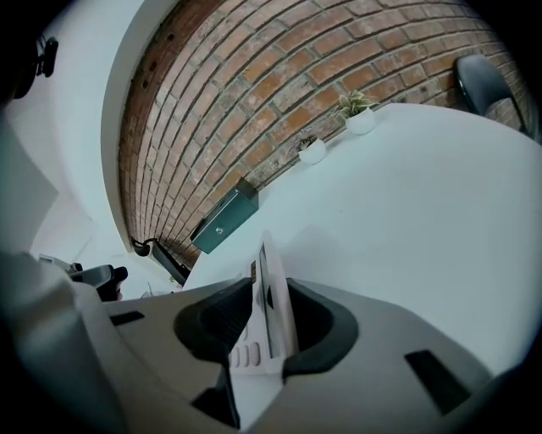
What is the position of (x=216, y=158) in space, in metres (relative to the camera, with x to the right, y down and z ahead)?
(-0.194, -0.204, 0.421)

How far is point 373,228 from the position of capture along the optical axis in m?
0.102

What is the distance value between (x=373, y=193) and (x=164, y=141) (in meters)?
0.670

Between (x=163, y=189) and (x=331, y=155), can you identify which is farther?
(x=163, y=189)

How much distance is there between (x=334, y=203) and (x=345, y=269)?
90mm

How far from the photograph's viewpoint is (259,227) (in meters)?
0.273

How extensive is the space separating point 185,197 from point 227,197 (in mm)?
306

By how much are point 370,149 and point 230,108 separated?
1.239 feet

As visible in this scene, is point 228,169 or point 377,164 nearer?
point 377,164

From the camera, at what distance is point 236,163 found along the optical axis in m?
0.423

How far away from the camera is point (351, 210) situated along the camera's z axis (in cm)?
13.5

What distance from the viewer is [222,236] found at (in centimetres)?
38.1

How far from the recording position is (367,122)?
0.178m

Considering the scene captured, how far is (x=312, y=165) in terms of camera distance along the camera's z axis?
288 millimetres

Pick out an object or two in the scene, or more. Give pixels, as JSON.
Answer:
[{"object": "calculator", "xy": [264, 284]}]

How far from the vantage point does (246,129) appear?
343 millimetres

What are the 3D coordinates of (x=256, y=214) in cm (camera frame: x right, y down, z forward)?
(-3.8, -0.4, 34.1)

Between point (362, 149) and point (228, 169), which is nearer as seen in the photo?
point (362, 149)
